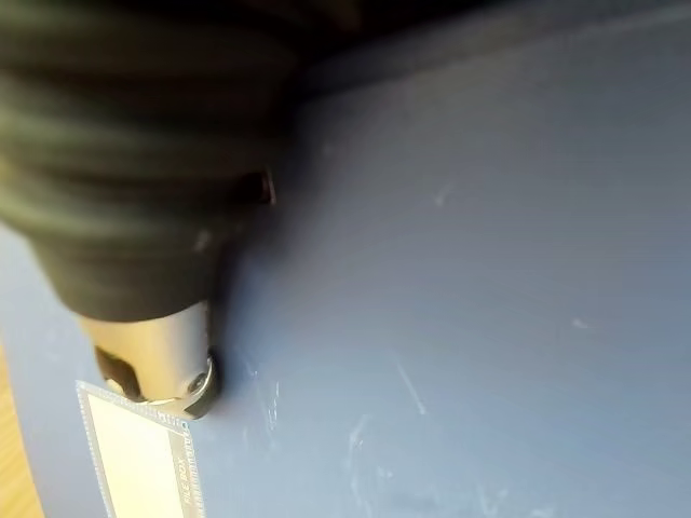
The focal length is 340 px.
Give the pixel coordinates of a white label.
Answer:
[140, 458]

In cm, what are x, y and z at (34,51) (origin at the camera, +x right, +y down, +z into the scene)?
(-8.7, -6.7, 10.1)

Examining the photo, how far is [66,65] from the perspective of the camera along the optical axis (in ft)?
0.346

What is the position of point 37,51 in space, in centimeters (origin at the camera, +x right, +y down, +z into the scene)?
(-8.6, -6.7, 10.0)

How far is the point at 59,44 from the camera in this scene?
99 mm

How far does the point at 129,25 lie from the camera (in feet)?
0.330

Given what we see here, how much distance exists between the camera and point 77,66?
106mm

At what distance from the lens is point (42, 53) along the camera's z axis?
0.101m

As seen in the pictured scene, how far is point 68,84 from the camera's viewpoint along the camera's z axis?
0.111m

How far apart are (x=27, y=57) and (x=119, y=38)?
29 mm

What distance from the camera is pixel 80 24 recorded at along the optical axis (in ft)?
0.316

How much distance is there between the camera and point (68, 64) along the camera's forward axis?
10.5cm
